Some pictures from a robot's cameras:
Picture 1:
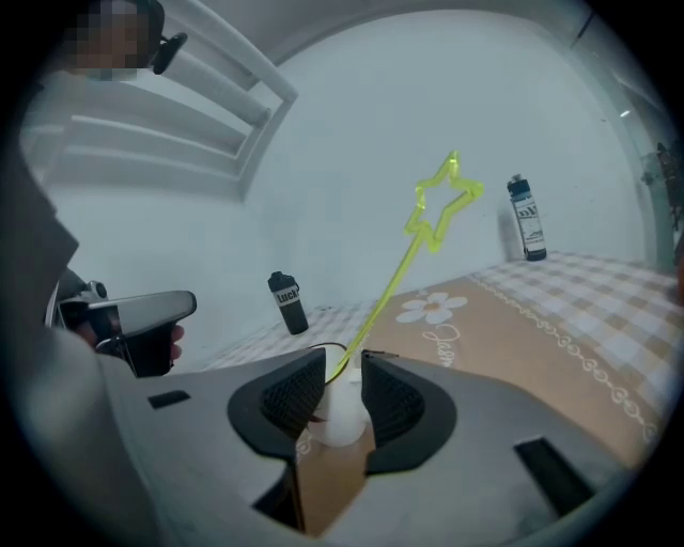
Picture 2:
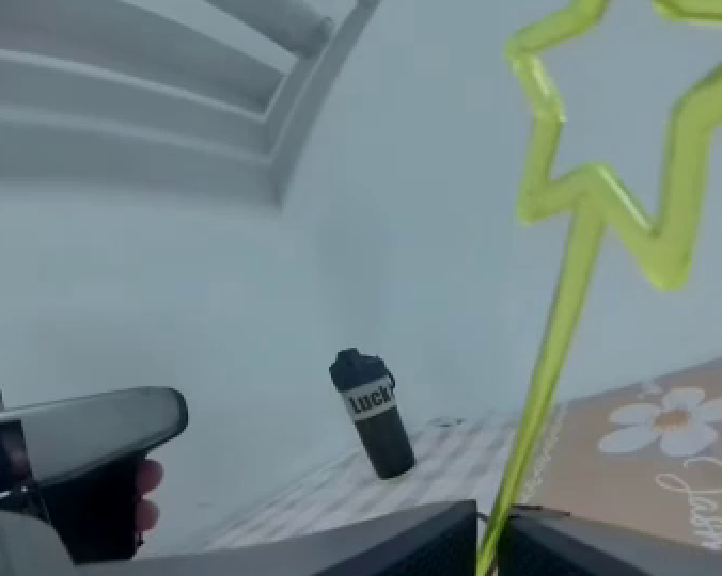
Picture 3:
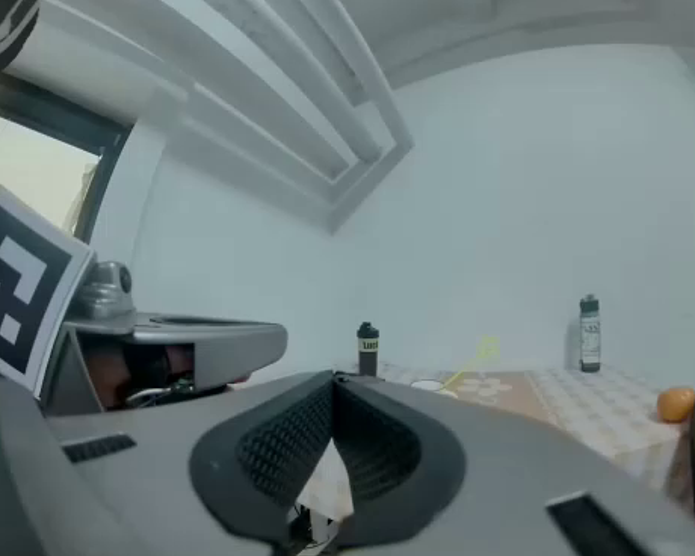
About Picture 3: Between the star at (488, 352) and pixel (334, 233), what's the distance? Roughly 0.965 metres.
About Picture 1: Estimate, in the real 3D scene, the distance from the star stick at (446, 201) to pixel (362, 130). roughly 0.431 metres
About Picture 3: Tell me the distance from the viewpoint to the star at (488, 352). Somewhere near 0.836 metres.
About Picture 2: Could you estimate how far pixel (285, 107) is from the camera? Somewhere near 1.008 metres.
